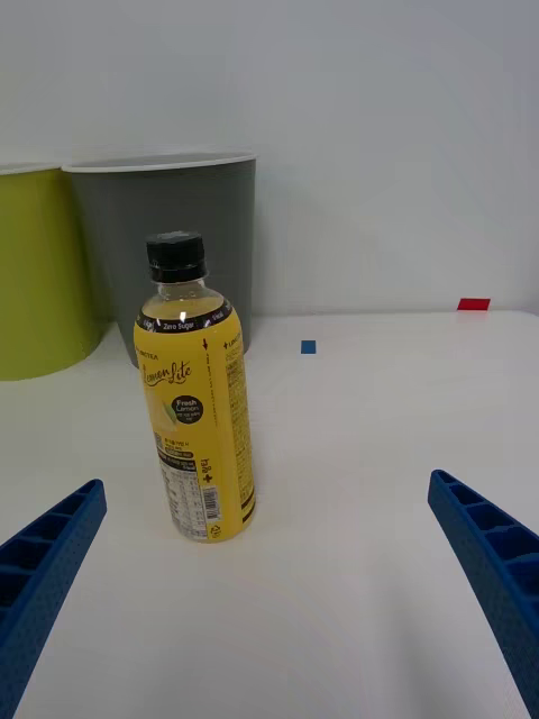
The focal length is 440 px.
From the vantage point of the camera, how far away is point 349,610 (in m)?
0.26

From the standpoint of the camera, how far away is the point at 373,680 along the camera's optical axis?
0.22 m

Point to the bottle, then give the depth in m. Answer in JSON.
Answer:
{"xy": [193, 394], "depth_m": 0.245}

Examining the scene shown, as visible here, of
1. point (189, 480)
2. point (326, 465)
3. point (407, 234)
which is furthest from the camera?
point (407, 234)

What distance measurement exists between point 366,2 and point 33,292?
1.589 ft

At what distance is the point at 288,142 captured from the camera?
1.806 feet

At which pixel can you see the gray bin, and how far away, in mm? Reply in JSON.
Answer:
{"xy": [230, 214], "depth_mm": 445}

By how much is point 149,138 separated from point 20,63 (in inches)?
6.51

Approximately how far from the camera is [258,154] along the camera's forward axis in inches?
22.04

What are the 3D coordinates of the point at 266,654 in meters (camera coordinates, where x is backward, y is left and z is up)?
(-0.238, -0.001, -0.159)

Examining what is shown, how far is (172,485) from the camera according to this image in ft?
0.94

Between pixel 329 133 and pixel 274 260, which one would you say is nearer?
pixel 329 133

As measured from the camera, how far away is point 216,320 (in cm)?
23.8

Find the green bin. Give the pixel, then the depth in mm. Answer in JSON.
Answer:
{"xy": [39, 270], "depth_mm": 477}

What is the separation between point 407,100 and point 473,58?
80 mm

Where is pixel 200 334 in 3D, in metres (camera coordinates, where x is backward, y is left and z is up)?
(-0.233, 0.034, 0.015)

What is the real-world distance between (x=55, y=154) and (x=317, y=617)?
0.61 m

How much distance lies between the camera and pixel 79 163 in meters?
0.57

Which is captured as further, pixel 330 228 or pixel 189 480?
pixel 330 228

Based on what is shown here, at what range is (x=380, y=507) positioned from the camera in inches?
12.89
